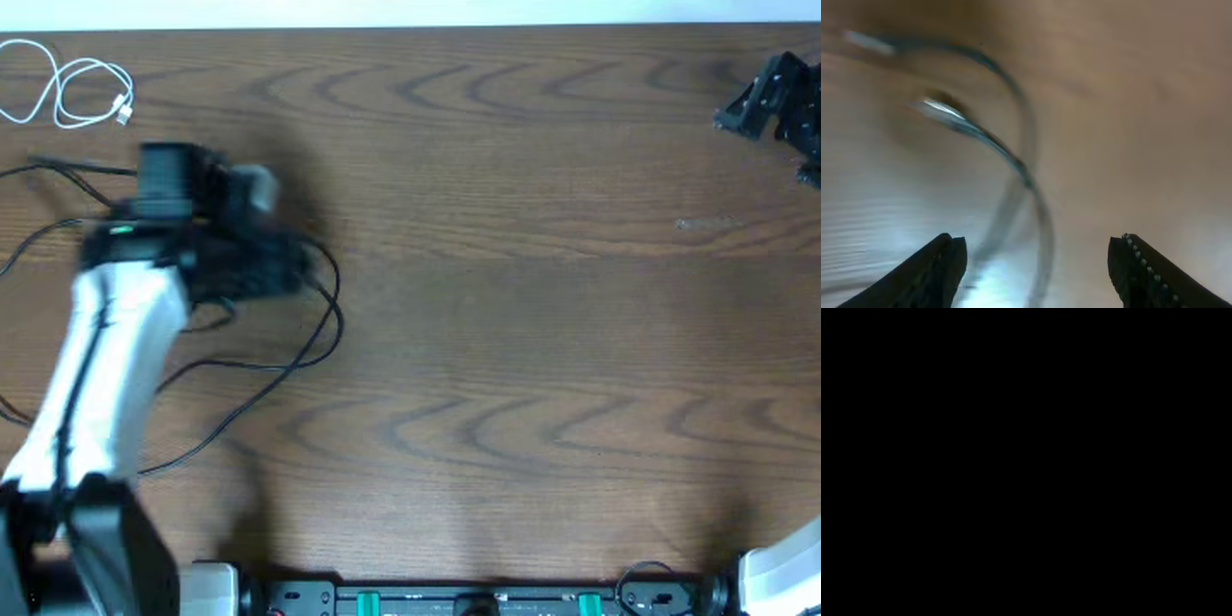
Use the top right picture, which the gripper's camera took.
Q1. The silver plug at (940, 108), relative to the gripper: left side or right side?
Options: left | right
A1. left

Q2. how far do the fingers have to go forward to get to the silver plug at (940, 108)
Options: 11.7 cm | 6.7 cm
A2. 11.7 cm

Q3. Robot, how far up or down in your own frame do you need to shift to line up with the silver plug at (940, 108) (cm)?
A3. 1.0 cm up

